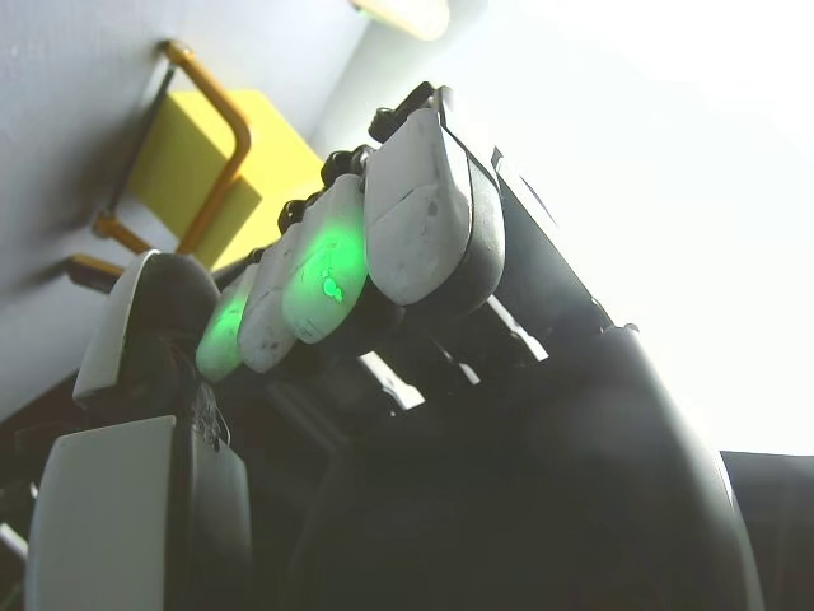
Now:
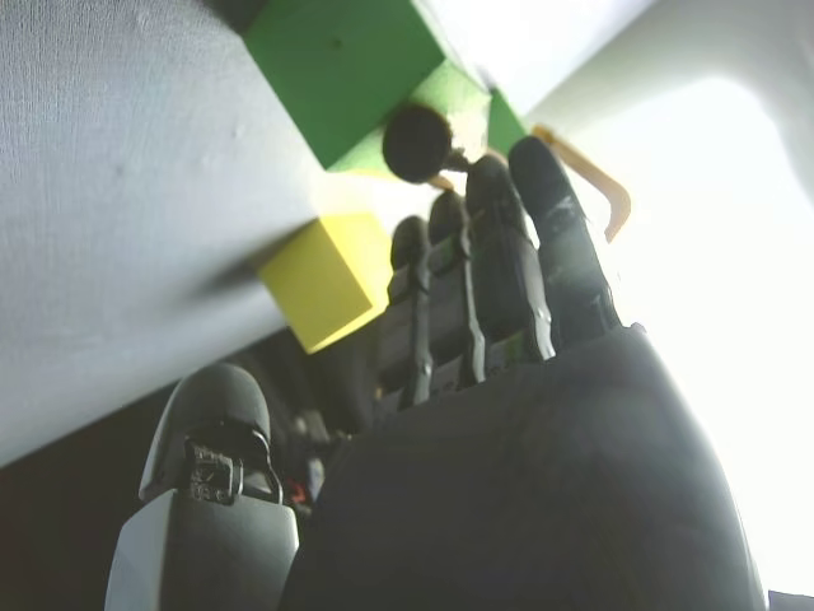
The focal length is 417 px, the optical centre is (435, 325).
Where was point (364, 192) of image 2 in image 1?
[222, 53]
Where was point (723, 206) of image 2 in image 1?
[691, 20]
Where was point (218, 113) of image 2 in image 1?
out of view
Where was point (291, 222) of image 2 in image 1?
[124, 101]
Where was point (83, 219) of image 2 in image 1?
out of view
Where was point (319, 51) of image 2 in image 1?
out of view
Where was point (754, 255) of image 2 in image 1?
[734, 77]
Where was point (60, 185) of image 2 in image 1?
out of view
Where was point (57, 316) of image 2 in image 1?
out of view
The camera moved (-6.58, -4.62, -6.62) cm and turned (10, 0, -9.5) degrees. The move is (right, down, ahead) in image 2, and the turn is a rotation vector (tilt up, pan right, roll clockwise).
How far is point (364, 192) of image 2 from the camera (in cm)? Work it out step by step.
In image 1: (222, 53)
Lens distortion: small
Corrected for the turn = (222, 53) rotated by (-10, 0, 9.5) degrees = (280, 120)
Disparity in x = 280 - 364 = -84 px
Pixels from centre = 280 - 435 = -155 px
Depth = (focal length · move right - pixels from centre · move ahead) / disparity = (417 · (-6.58) - (-155) · (-6.62)) / (-84) = (-2743.86 - 1026.1) / (-84) = -3769.96 / (-84) = 44.9 cm
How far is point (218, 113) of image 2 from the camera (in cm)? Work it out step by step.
In image 1: out of view, so can't triangulate
Estimated depth ≈ 19.5 cm
